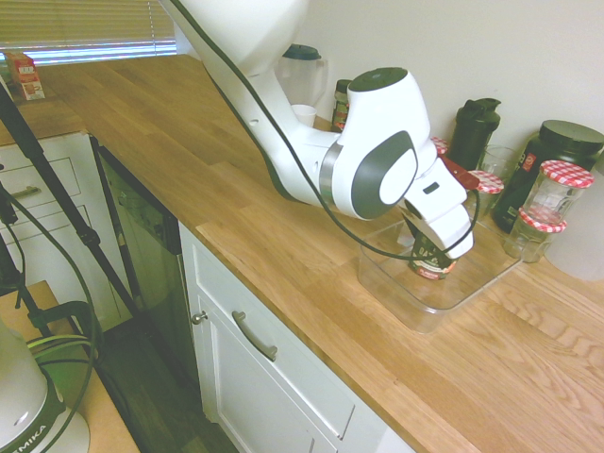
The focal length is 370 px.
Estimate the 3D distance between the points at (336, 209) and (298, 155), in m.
0.081
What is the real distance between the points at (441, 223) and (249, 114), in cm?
27.2
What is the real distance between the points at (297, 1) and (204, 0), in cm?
6.6
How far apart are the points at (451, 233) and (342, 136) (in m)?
0.194
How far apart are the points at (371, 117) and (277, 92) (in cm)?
10.8
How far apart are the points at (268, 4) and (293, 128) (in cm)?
20.6
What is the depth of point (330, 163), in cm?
40.9
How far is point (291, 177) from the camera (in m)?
0.457
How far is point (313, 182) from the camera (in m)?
0.430
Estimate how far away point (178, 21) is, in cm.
27.3
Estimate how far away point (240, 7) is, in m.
0.246
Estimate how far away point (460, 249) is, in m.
0.494
